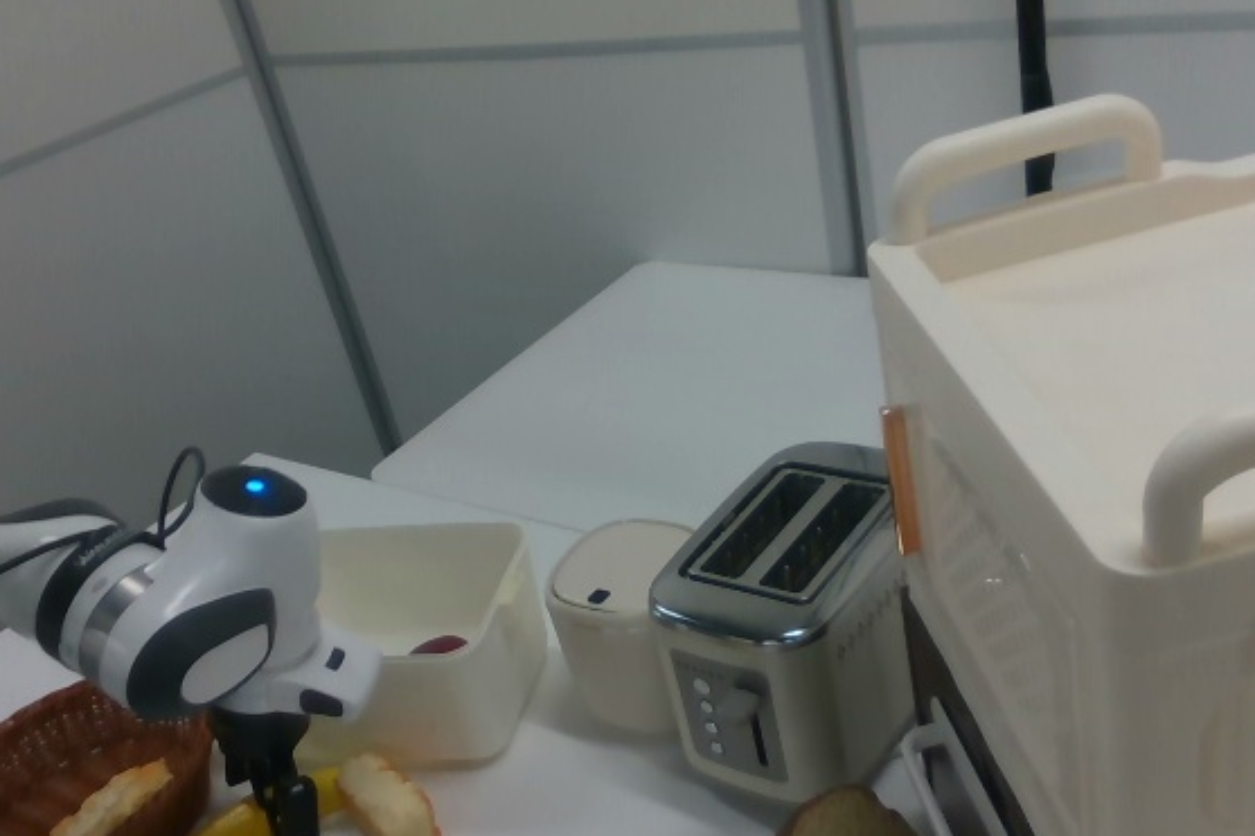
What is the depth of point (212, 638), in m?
0.878
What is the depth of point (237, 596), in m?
0.900
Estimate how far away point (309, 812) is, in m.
1.051
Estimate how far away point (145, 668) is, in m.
0.860
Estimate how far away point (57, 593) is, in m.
0.885
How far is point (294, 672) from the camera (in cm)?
98.5
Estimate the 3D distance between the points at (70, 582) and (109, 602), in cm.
3.4
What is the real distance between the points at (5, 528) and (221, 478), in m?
0.139
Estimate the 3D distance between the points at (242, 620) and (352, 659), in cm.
13.6
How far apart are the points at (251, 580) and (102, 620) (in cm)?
9.6
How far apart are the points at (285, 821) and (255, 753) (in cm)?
5.7
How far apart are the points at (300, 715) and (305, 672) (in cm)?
6.5
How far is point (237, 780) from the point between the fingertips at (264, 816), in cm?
4.4
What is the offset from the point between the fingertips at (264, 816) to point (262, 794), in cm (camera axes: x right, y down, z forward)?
1.6, -3.3, -7.2
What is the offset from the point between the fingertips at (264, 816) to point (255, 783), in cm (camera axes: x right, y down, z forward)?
1.1, -4.2, -7.4
